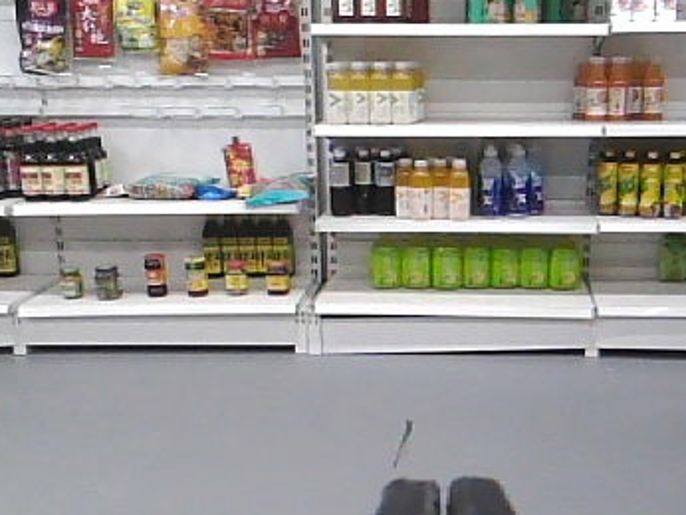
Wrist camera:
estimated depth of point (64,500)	2.20 meters.
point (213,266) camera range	3.16 meters.
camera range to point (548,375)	2.73 meters.
